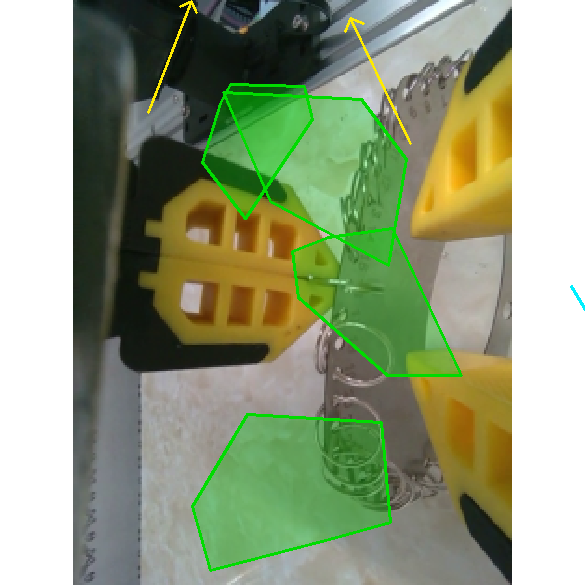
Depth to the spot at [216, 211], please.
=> Estimated at 9.1 cm.
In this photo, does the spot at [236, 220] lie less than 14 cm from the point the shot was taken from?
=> Yes
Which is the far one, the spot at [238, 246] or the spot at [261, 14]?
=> That would be the spot at [261, 14].
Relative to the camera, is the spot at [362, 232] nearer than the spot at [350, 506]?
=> Yes
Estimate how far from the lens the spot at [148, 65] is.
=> Its depth is about 26.5 cm.
